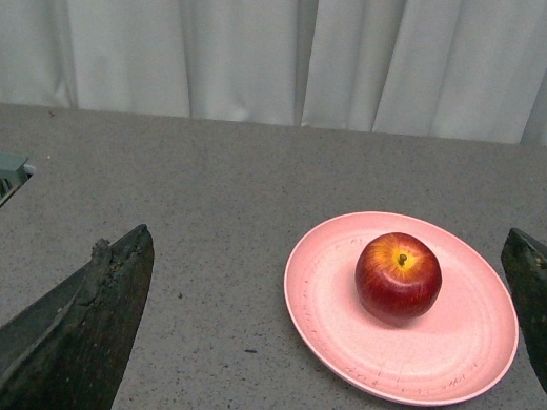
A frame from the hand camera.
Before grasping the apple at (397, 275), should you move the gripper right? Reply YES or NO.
YES

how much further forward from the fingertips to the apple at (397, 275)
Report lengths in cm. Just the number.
19.6

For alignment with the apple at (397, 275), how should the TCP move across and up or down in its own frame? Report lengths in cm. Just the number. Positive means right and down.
9.0, 20.8

